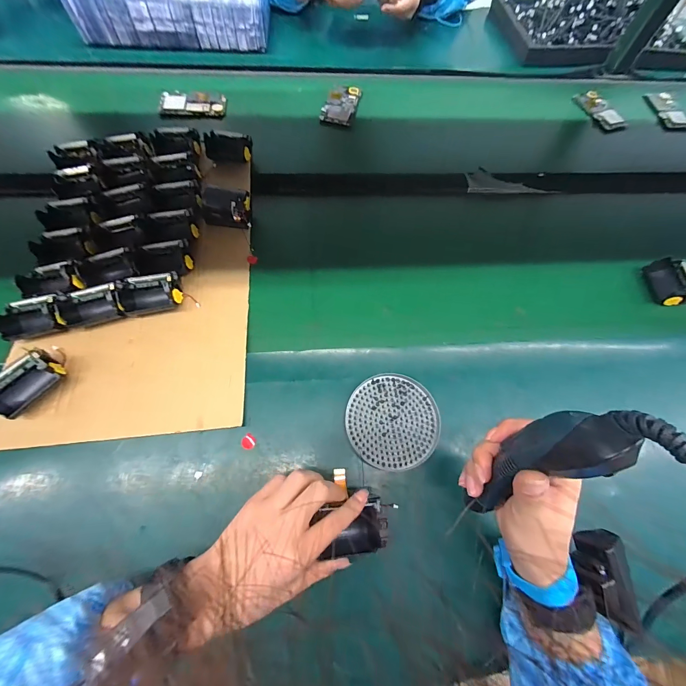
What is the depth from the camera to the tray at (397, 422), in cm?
38.9
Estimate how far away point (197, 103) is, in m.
0.606
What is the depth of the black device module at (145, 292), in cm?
42.3
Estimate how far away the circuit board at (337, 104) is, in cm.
63.8
